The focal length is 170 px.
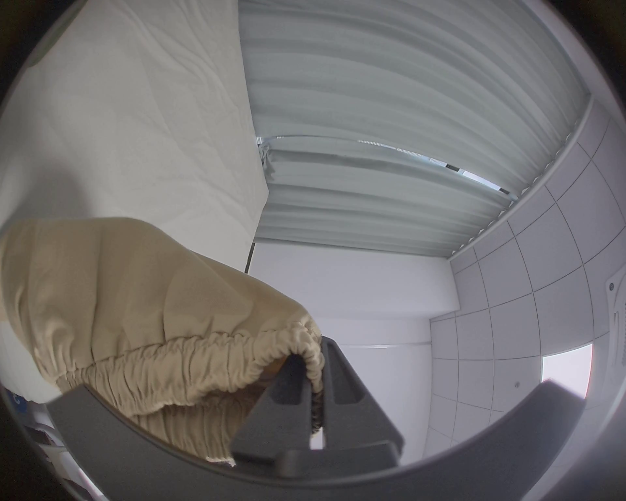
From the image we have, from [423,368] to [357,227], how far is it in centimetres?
253.1

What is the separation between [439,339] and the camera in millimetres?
2086

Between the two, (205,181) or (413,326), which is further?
(413,326)

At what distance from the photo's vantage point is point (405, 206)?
1.430 meters

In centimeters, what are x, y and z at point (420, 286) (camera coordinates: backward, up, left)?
(-201.7, -48.7, -145.2)

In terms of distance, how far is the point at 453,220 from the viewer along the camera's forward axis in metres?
1.466

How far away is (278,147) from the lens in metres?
1.106

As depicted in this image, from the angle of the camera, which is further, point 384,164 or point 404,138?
point 384,164

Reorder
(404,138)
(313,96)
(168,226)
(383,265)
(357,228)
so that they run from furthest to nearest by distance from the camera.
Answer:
(383,265)
(357,228)
(404,138)
(313,96)
(168,226)

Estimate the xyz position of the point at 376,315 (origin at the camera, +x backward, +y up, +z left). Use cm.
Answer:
(-209.3, -86.6, -85.5)

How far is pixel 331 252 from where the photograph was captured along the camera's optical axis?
2.177 m

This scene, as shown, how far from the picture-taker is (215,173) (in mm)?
649

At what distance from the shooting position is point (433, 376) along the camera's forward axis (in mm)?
1964

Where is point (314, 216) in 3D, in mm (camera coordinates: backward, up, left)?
(-1662, 342, -20)

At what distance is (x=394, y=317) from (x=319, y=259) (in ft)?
4.572

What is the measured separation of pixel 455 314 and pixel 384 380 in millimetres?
1434

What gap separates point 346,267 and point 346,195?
98.0 centimetres

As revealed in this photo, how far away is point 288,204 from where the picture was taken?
1622 mm

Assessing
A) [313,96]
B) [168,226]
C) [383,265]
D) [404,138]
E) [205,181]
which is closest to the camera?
[168,226]

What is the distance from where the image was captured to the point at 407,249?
2047mm

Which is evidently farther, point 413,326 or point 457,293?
point 413,326

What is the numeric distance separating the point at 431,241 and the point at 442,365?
192.6 cm

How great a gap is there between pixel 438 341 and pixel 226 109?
353.1cm
